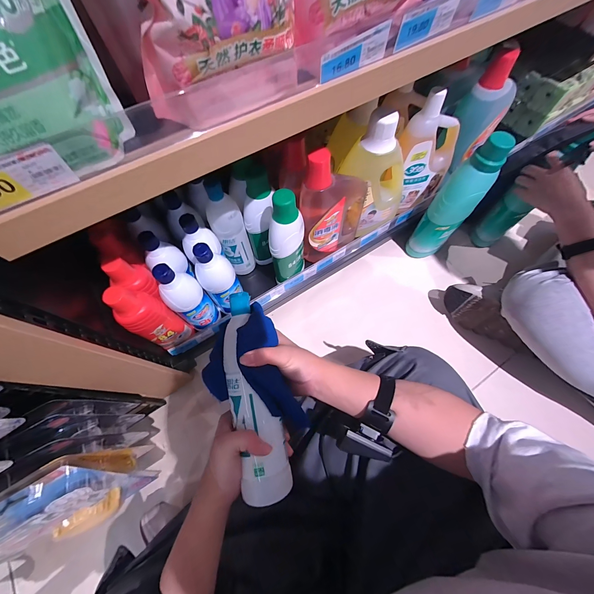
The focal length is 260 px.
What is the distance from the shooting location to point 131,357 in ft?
1.368

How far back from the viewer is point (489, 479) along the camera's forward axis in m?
0.287

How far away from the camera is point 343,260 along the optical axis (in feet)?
2.207

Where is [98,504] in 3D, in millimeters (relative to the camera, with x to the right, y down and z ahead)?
(-291, 305, 385)

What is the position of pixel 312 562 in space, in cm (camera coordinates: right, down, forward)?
(2.3, 38.9, 38.4)

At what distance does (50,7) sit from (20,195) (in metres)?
0.141

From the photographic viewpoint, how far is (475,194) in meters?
0.575

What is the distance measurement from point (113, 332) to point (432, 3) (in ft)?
1.992

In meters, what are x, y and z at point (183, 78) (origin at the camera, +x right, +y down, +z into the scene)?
(-0.099, -0.192, 0.229)

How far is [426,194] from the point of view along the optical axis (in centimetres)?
68.1

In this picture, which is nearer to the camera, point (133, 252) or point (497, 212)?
point (133, 252)

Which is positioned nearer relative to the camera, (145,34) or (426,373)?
(145,34)

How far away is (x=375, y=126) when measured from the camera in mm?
456

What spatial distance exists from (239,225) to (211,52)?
1.023 ft

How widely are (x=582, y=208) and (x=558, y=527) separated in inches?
22.03

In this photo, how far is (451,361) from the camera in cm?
70.6

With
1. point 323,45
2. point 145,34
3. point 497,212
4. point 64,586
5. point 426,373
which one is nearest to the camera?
point 145,34

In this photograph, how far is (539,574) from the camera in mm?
219

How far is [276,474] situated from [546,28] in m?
1.219

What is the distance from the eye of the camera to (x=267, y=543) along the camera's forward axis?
1.255 feet

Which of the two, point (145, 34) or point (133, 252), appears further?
point (133, 252)

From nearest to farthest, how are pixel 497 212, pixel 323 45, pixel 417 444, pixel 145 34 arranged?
pixel 145 34 < pixel 323 45 < pixel 417 444 < pixel 497 212

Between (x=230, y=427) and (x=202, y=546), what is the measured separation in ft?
0.375
